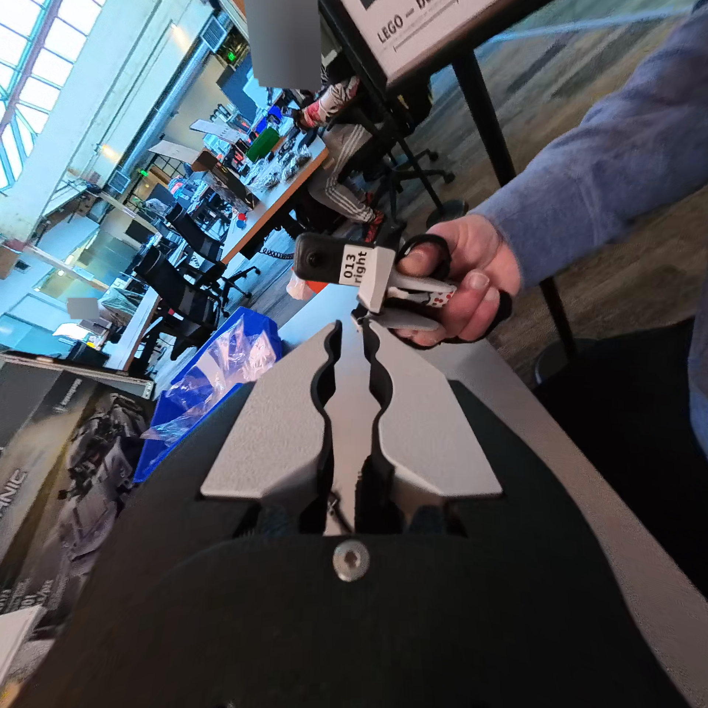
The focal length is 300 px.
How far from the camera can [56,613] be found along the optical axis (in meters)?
0.386

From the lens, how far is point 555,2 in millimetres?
2066

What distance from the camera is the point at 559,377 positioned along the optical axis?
0.376 m

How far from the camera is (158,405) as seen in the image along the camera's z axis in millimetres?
613

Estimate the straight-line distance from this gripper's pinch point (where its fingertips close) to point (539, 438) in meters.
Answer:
0.193

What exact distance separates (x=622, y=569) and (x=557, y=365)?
34.36 inches

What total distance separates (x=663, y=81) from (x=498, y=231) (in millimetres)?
140

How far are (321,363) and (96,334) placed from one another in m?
5.797

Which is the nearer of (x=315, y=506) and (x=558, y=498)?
(x=558, y=498)

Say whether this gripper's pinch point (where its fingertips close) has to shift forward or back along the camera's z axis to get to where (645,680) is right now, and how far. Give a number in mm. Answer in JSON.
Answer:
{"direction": "back", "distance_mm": 111}

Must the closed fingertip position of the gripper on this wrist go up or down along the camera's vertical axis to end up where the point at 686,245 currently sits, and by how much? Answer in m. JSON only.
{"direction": "up", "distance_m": 0.307}

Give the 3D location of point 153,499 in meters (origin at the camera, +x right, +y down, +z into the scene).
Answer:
(-0.042, 0.030, 0.062)

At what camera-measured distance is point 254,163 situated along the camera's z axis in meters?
2.323

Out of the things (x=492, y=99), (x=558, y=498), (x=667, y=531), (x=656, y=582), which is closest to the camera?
(x=558, y=498)

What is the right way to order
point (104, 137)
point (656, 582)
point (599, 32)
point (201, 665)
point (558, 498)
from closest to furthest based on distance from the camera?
1. point (201, 665)
2. point (558, 498)
3. point (656, 582)
4. point (599, 32)
5. point (104, 137)

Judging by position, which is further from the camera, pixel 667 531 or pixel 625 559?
pixel 667 531

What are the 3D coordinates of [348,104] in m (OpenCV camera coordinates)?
(-0.028, -1.214, 1.445)

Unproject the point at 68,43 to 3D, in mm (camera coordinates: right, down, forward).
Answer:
(-4030, -4373, 4186)

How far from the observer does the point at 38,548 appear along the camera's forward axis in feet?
1.335

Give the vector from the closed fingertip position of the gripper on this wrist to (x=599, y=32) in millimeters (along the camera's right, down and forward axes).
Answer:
(1340, -1744, 1473)

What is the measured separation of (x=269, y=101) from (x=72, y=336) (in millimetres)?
4318

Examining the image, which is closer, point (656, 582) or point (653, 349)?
point (656, 582)

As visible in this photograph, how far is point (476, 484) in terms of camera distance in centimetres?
6.5

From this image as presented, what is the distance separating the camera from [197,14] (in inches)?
180.85

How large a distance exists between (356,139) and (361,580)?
6.460ft

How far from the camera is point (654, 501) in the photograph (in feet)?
0.816

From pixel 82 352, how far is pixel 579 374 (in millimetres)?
4902
